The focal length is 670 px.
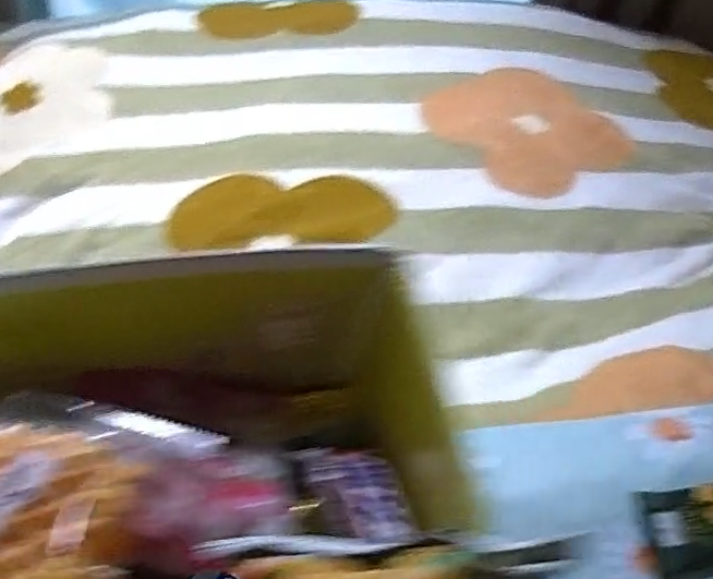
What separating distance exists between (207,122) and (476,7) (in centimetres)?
57.1

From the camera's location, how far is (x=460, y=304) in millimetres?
687

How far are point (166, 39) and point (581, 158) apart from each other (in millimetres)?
687

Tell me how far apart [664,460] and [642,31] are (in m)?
1.192

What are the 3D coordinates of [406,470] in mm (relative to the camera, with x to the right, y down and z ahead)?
(19, 71, 259)

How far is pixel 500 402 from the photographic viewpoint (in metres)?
0.599

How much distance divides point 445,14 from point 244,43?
35.4 centimetres

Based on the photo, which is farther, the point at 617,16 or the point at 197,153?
the point at 617,16

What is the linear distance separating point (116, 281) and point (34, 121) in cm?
74.8

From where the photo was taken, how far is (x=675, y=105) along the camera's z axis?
100.7 cm

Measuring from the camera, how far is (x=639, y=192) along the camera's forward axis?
33.15 inches

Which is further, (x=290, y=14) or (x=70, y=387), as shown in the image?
(x=290, y=14)

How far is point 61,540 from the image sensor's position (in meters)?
0.198

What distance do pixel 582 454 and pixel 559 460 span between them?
0.018 meters

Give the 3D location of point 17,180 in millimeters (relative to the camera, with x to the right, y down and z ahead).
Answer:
(-451, -153, 795)

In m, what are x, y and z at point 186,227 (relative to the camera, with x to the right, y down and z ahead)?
(-0.197, -0.074, 0.755)

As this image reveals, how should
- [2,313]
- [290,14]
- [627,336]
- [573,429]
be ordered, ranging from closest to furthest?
[2,313] < [573,429] < [627,336] < [290,14]

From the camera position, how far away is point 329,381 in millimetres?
329

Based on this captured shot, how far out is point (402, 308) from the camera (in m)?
0.268

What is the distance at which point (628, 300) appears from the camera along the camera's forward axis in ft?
2.311

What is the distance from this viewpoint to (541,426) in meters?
0.402

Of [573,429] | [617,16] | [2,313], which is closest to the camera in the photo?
[2,313]

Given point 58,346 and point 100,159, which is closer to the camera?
point 58,346
